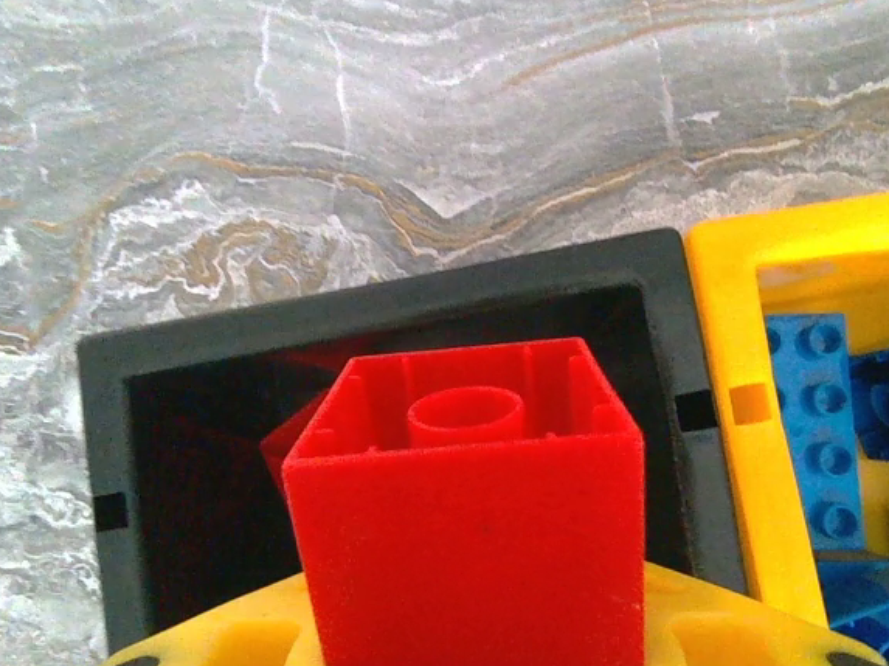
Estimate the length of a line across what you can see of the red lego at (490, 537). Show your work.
True span ≈ 2.8 cm
Edges: (297, 537), (643, 537)
Apparent span = 643 − 297 = 346 px
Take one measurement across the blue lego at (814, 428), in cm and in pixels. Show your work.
True span ≈ 6.3 cm
Edges: (804, 315), (826, 549)
Apparent span = √((826 − 804)² + (549 − 315)²) = 235 px
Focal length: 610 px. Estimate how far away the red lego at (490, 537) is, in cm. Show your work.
Depth = focal length × true span ÷ apparent span = 610 × 2.8 ÷ 346 = 4.9 cm
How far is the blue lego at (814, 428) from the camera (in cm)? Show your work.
Depth = focal length × true span ÷ apparent span = 610 × 6.3 ÷ 235 = 16.4 cm
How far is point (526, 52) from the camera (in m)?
0.20
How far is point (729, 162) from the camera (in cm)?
19.4
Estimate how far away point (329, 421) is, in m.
0.06
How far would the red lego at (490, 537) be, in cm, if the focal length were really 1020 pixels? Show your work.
Depth = focal length × true span ÷ apparent span = 1020 × 2.8 ÷ 346 = 8.3 cm
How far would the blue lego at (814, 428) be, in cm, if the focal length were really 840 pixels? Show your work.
Depth = focal length × true span ÷ apparent span = 840 × 6.3 ÷ 235 = 22.5 cm
